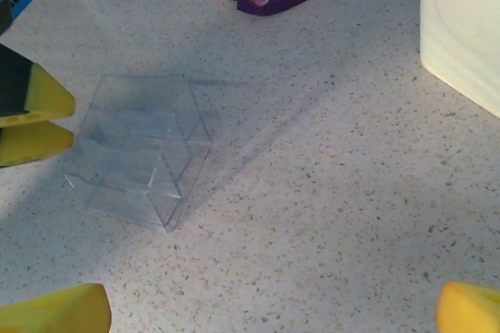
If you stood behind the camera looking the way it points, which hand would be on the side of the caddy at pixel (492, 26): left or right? right
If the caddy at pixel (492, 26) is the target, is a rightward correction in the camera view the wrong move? no
